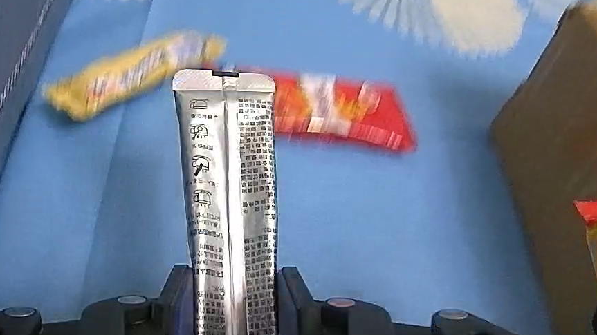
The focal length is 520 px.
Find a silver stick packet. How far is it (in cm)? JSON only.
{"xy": [229, 191], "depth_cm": 16.5}
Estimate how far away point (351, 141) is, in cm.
32.7
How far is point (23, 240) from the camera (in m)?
0.245
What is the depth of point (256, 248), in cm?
15.7
